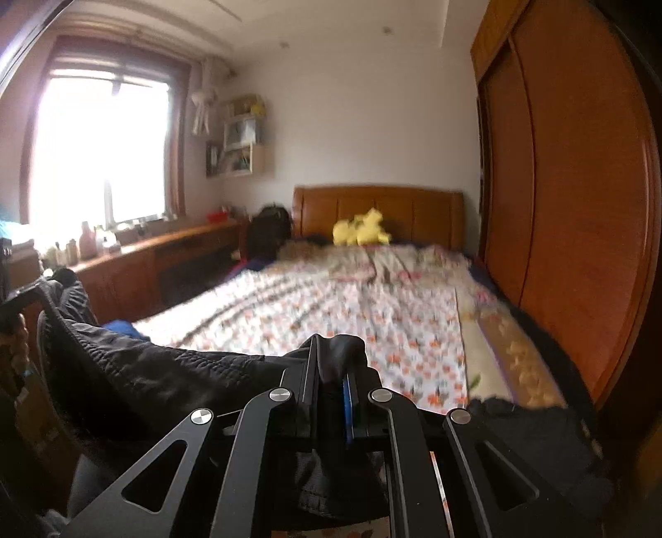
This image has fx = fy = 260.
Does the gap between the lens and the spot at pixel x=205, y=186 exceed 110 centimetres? yes
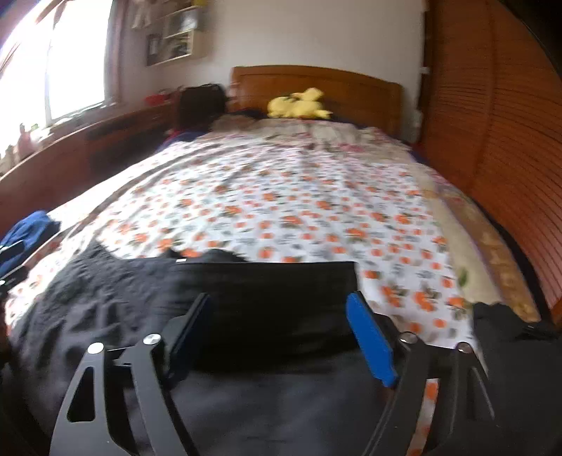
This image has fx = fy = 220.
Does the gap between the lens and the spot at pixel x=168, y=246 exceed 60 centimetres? no
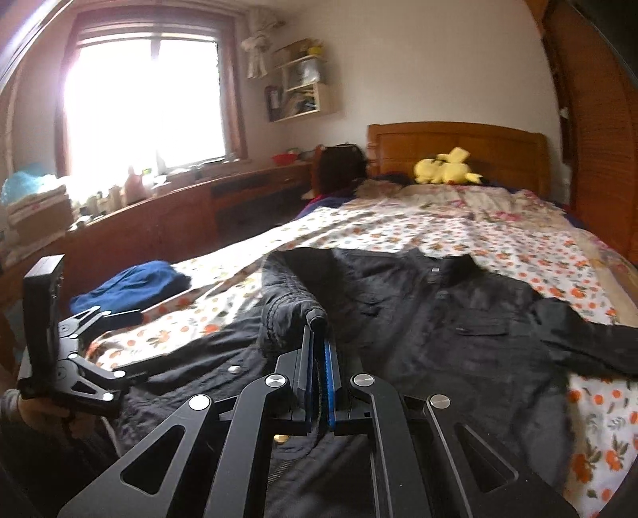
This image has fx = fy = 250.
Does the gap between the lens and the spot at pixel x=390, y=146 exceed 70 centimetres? yes
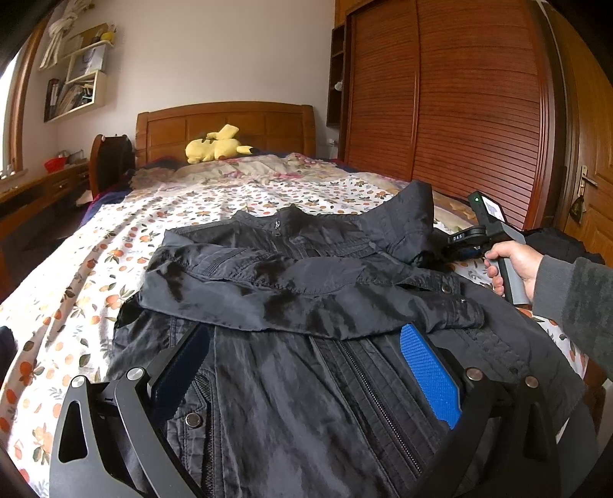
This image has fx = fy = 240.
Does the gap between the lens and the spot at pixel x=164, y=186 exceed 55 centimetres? yes
